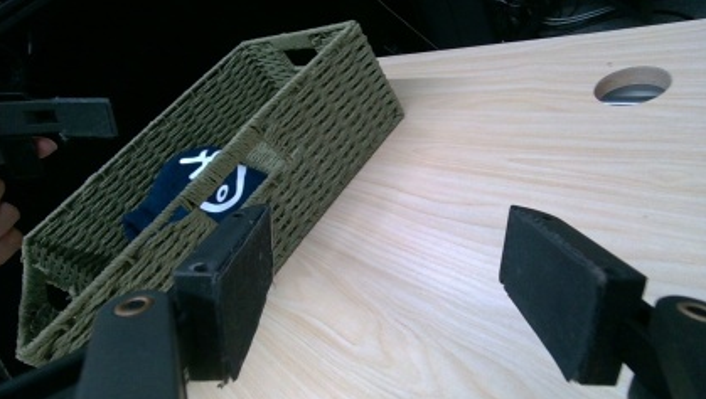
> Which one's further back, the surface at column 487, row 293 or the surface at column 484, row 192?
surface at column 484, row 192
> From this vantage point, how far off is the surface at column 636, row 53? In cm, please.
31.8
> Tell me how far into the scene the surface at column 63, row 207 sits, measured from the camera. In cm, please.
43.8
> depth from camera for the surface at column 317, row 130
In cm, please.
35.4
